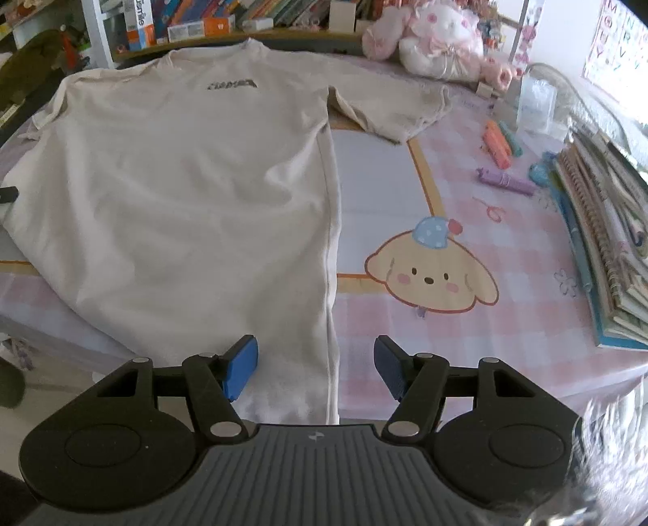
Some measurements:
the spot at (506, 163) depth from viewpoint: 284 mm
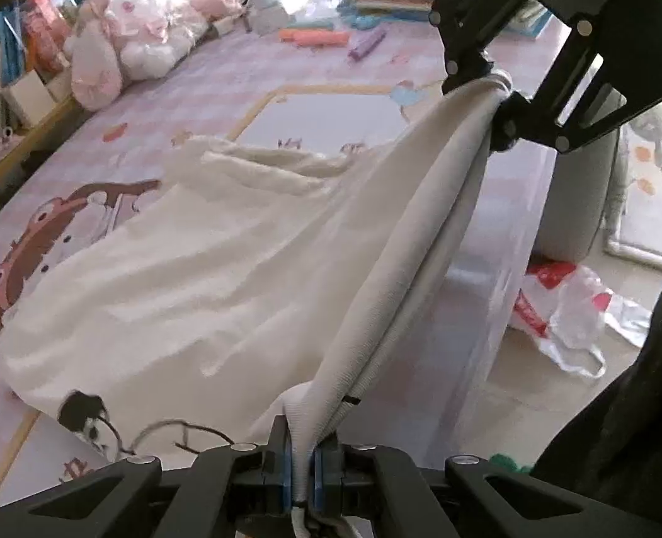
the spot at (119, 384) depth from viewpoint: 246 mm
